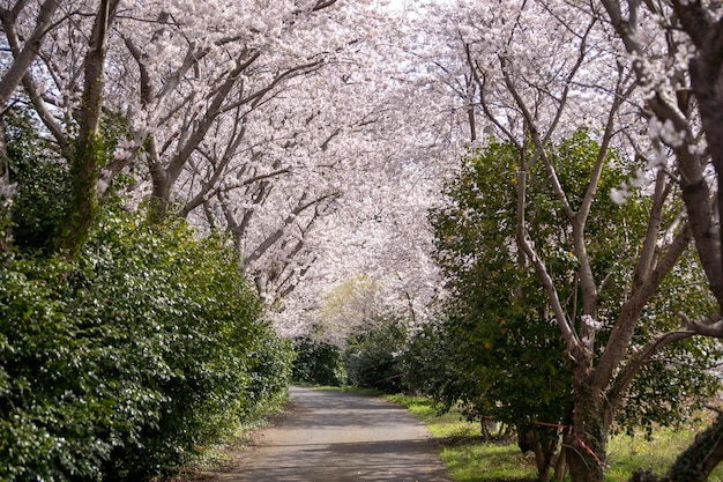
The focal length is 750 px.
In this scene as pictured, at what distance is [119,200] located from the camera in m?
8.48

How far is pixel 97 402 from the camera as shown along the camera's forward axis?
6484 millimetres

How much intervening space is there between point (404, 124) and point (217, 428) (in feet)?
21.5

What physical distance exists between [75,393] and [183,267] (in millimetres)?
3291

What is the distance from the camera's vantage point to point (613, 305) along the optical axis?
32.8 feet

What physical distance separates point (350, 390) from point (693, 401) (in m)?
34.3

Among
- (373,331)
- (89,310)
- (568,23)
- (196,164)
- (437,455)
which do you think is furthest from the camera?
(373,331)

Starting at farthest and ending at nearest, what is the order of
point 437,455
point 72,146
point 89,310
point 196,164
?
point 196,164 → point 437,455 → point 72,146 → point 89,310

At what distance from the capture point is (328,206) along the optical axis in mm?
22344

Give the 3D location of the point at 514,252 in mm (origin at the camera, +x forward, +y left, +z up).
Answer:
(10711, -2196, -166)

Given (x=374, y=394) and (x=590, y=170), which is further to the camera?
(x=374, y=394)

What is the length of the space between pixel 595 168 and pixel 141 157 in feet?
20.0

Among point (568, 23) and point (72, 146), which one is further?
point (568, 23)

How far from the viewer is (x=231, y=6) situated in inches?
451

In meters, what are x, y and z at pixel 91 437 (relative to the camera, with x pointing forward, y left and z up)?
(6.38, 2.31, -1.68)

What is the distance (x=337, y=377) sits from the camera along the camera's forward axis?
4897 centimetres

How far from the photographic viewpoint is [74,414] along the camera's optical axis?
6258 mm

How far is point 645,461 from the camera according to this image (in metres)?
12.3

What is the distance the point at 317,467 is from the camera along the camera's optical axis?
1365 centimetres

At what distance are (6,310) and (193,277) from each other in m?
4.42

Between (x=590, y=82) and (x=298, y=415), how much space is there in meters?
17.6

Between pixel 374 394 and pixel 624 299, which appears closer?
pixel 624 299

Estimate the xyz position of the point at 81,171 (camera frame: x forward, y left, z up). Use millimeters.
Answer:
(7320, 2747, 680)
